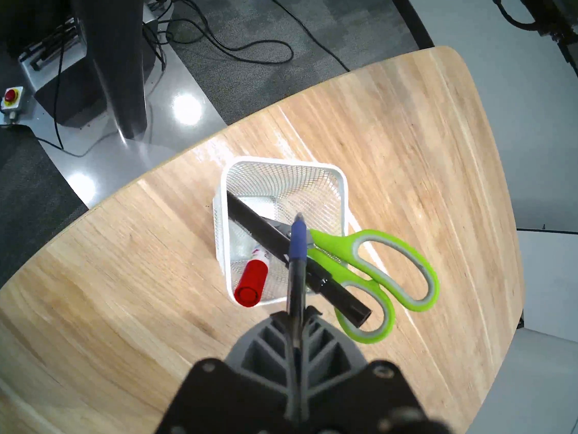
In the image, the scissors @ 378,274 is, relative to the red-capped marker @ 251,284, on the right.
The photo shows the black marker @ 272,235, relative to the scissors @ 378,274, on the left.
